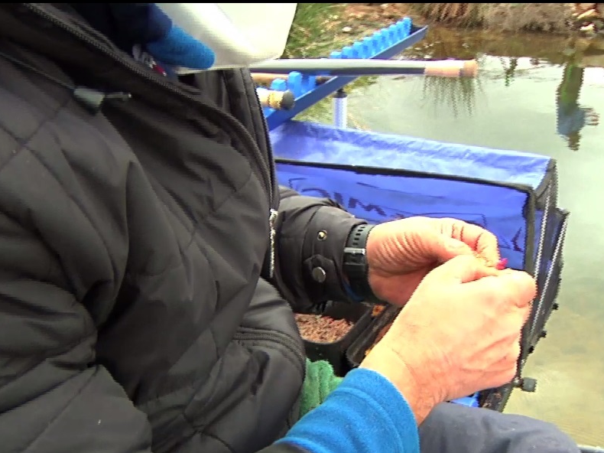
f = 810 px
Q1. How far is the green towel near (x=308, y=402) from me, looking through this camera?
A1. 94.1 cm

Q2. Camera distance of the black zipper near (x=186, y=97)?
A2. 70.3 cm

